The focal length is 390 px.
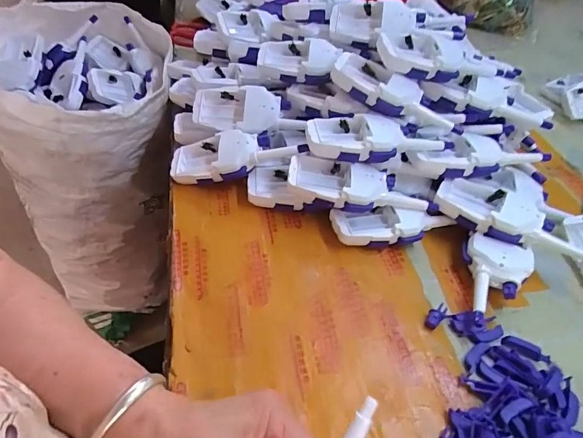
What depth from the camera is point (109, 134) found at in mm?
554

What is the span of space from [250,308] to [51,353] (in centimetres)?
17.2

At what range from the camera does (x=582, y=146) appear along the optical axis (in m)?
0.635

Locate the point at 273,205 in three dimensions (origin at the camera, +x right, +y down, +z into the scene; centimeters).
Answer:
(-2.1, -1.6, 46.8)

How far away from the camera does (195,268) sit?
41.3 centimetres

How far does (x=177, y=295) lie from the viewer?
38.8cm

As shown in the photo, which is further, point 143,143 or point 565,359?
point 143,143

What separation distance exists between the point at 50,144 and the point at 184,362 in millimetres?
410

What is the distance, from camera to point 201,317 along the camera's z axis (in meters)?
0.375

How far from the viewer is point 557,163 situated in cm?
57.6

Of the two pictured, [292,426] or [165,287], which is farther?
[165,287]

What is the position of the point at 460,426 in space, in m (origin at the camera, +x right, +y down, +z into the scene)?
(0.136, 0.167, 0.320)

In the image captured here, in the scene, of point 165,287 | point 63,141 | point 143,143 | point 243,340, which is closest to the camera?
point 243,340

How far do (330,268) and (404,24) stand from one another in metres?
0.332

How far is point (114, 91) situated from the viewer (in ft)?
2.120

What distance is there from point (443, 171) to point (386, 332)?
7.97 inches

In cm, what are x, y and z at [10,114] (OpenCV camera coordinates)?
(-37.1, -13.8, 51.5)

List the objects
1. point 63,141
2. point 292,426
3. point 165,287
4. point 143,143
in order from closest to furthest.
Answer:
point 292,426
point 63,141
point 143,143
point 165,287

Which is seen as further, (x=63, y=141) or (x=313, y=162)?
(x=63, y=141)

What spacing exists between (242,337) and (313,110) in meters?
0.295

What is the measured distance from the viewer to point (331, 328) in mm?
377

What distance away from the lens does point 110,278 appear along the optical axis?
2.897 feet

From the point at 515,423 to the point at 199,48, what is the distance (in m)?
0.651
